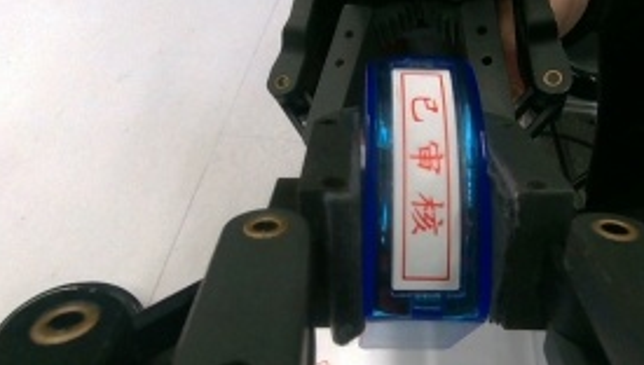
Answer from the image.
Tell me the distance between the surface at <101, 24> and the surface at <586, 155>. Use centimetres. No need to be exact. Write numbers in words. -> ninety centimetres
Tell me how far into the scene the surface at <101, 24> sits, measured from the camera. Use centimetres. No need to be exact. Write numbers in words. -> forty-three centimetres
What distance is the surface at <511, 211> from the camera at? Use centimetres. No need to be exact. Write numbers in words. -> eight centimetres
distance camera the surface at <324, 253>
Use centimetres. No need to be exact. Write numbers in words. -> nine centimetres
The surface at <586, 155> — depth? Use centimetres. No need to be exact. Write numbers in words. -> ninety-eight centimetres
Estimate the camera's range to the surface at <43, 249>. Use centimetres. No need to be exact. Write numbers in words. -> twenty-eight centimetres
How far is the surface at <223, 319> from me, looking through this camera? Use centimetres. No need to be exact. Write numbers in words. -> six centimetres
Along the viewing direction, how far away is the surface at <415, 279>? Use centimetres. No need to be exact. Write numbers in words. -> nine centimetres
